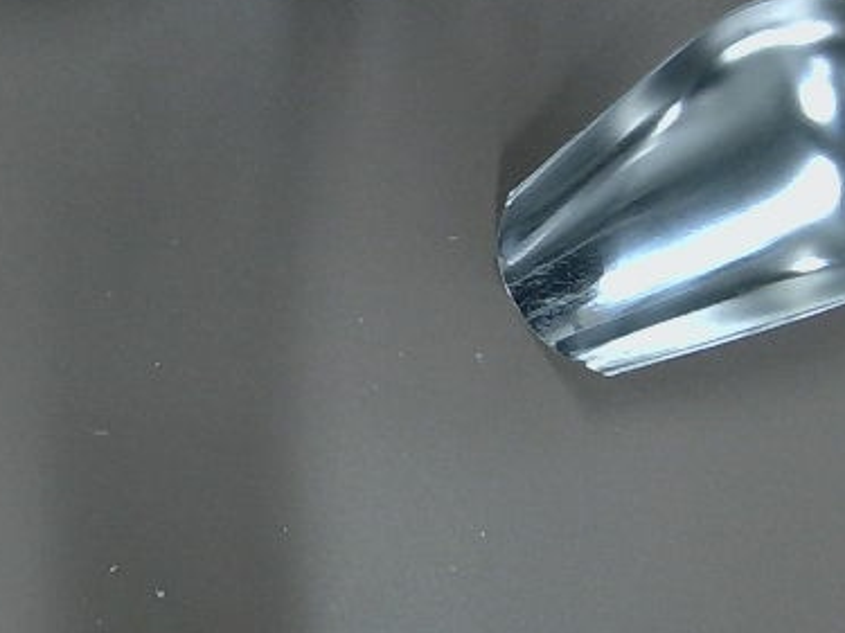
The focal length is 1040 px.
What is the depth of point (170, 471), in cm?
37.4
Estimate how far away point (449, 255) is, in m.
0.366
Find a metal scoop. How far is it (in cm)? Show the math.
Position in the image: (789, 163)
Opposite edges: (730, 13), (839, 302)
Span in pixels = √((839 − 730)² + (302 − 13)²) = 309 px
True span ≈ 9.9 cm
Depth = focal length × true span / span in pixels = 1040 × 9.9 / 309 = 33.3 cm
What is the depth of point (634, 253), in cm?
34.5
